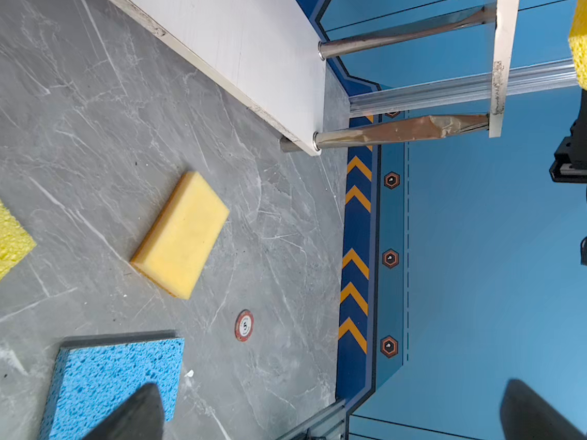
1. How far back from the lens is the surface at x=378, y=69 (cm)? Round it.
~85cm
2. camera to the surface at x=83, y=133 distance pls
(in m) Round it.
~0.32m
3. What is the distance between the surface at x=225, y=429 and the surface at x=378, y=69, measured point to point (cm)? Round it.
~78cm
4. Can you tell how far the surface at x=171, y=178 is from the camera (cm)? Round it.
~40cm
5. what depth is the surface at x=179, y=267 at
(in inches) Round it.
~15in
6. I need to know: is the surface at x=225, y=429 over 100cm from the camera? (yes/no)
no
